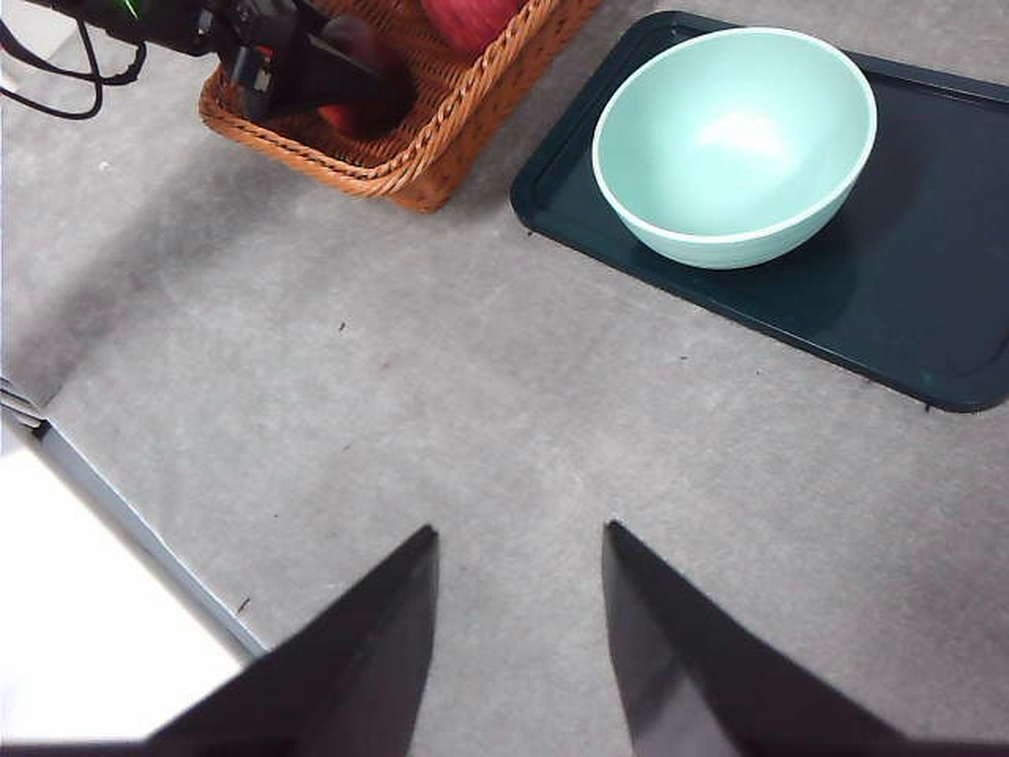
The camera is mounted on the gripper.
[request] Does the left half of the photo contain less or more of the teal bowl located at (733,142) than the right half?
[reply] less
[request] Which way must the camera pan, left or right, for the dark tray located at (894,292) to leave the frame without ever passing the middle?
[reply] left
